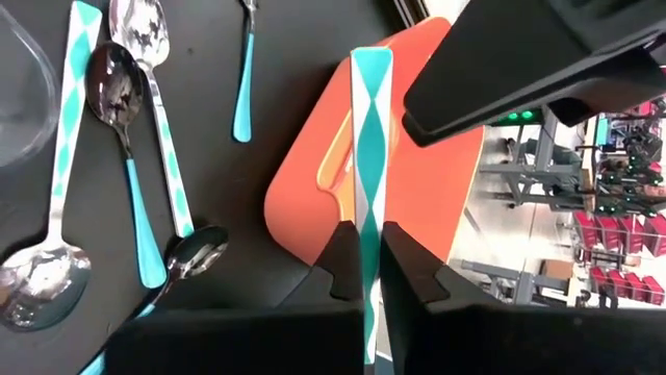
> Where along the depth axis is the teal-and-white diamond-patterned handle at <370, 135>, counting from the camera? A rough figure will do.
9 centimeters or so.
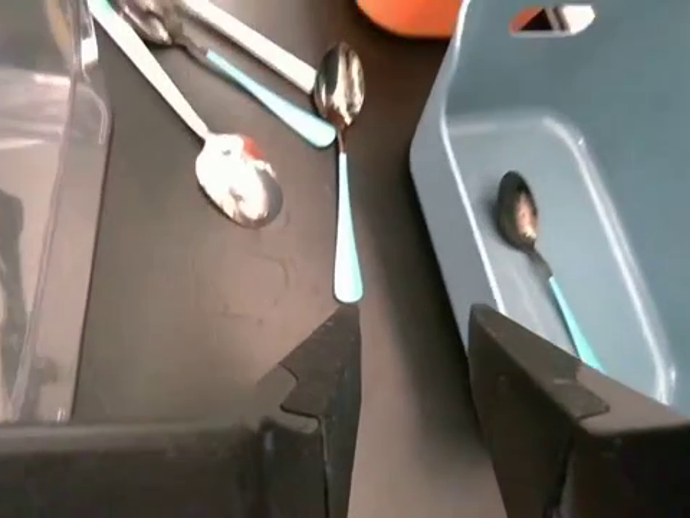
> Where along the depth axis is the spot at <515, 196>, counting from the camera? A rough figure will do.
31 centimeters or so.
